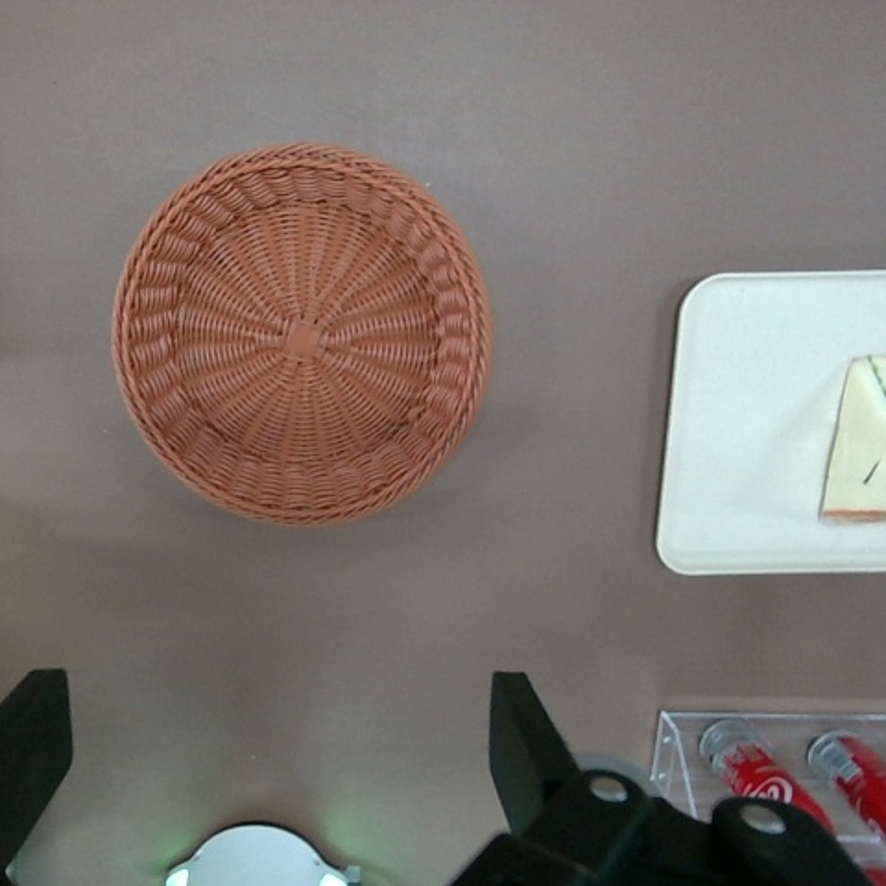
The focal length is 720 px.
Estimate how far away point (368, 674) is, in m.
0.690
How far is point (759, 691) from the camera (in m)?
0.688
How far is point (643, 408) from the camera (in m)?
0.618
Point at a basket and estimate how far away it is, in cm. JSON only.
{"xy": [299, 333], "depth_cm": 59.0}
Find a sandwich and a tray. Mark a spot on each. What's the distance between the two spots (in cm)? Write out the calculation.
Sandwich: at (874, 462), depth ≈ 58.3 cm
Tray: at (750, 425), depth ≈ 61.9 cm
Difference in the image plane ≈ 8.8 cm
Depth difference = 61.9 − 58.3 = 3.6 cm
Distance = √(difference in the image plane² + depth difference²) = √(8.8² + 3.6²) = 9.5 cm
